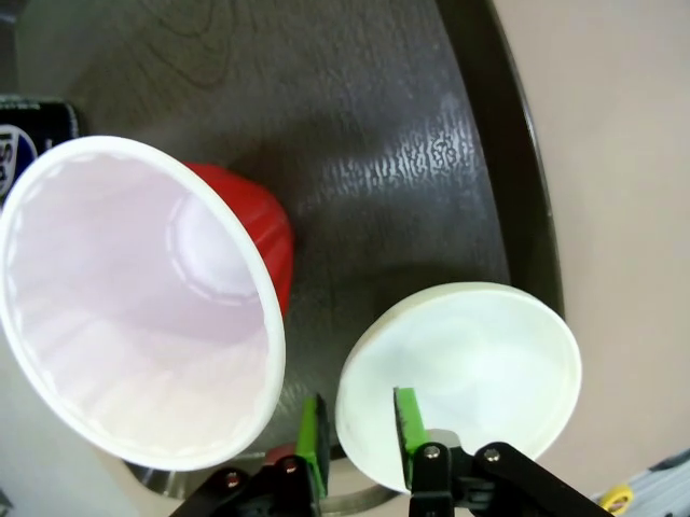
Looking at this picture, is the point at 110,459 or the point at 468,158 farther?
the point at 110,459

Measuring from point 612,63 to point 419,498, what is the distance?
0.786 feet

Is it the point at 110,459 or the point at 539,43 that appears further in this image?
the point at 110,459

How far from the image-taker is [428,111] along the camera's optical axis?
17.2 cm

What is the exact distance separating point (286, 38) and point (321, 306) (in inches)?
5.23

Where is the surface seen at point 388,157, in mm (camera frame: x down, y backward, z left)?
(-51, -177, -24)

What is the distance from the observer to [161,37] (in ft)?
0.506

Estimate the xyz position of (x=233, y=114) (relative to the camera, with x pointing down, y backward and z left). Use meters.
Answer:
(-0.070, -0.168, 0.048)

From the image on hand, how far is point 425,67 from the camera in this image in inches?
6.51

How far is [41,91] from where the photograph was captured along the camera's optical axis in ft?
0.516

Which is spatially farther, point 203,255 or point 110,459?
point 110,459

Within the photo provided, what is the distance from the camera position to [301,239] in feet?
0.622

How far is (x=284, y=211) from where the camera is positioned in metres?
0.181

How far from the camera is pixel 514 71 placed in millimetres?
168

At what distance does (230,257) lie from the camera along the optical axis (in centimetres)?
18.7

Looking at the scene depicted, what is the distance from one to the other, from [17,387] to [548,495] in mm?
330

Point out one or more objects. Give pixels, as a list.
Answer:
- red cup (141, 303)
- white bowl (458, 377)

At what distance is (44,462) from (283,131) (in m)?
0.335
